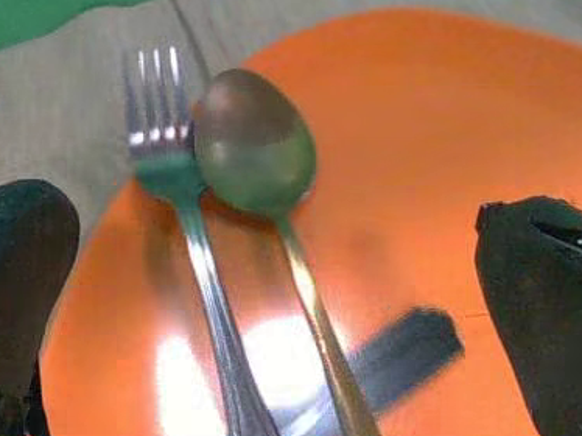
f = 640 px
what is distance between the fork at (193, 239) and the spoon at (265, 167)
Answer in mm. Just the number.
33
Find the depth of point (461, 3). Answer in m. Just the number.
0.283
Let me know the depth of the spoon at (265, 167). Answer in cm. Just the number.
20.7
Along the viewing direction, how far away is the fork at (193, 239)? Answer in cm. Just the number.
20.2
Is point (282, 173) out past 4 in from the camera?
yes
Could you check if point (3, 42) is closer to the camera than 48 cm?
yes
